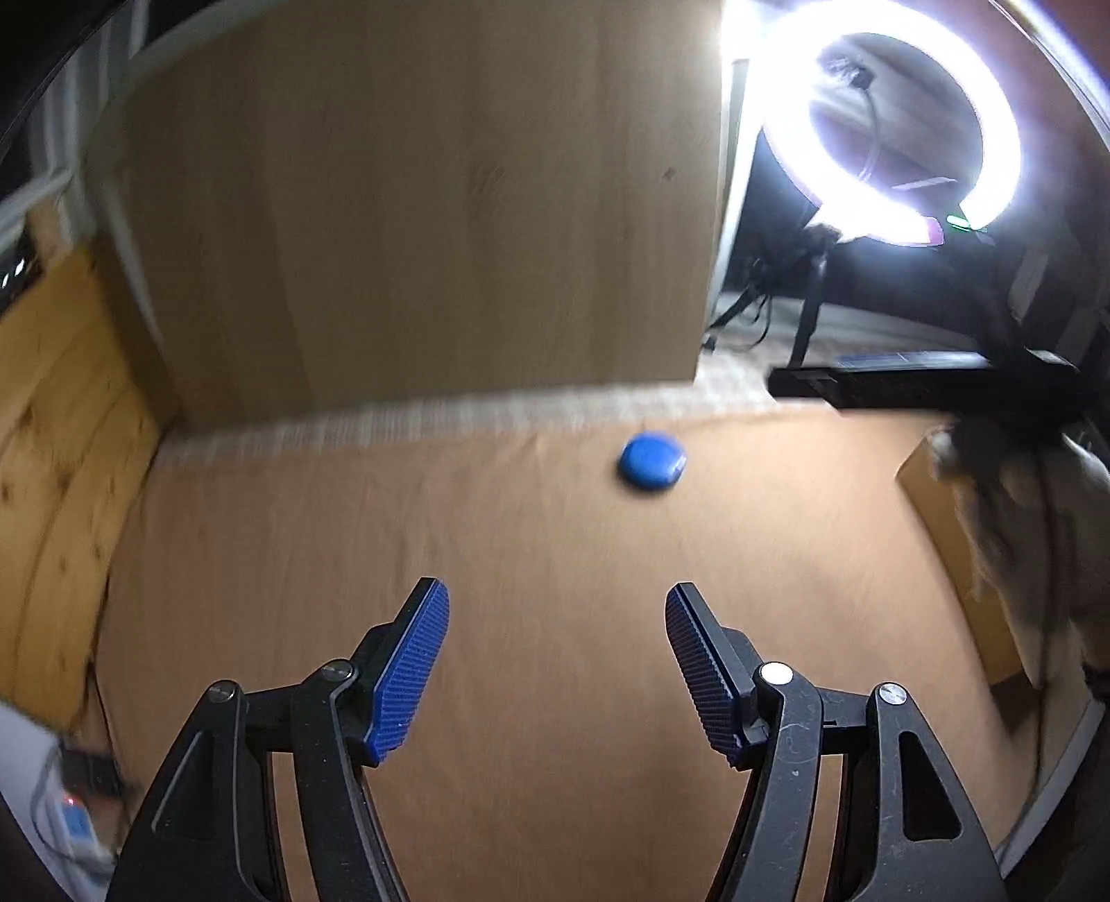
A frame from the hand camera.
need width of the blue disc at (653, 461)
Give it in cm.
Approximately 4.9 centimeters.
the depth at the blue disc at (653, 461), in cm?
Roughly 32.8 centimeters.
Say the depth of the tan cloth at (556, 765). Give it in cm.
20.4 centimeters from the camera.
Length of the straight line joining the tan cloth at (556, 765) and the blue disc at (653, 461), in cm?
Around 22.9 centimeters.
